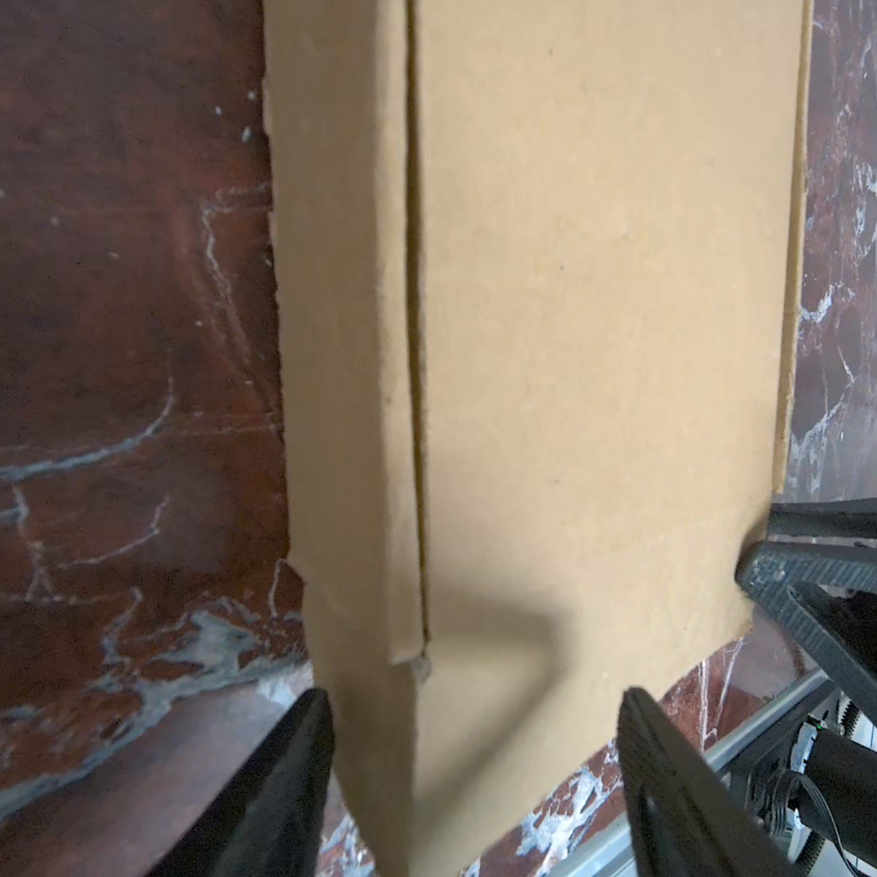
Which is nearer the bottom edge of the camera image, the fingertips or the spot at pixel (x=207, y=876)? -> the spot at pixel (x=207, y=876)
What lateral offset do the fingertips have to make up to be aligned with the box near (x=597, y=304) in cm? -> 2.5 centimeters right
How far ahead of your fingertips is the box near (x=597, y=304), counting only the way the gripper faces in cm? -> 3.7 centimeters
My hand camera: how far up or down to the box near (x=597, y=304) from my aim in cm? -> 6.6 centimeters up
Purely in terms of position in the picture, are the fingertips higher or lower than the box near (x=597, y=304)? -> lower
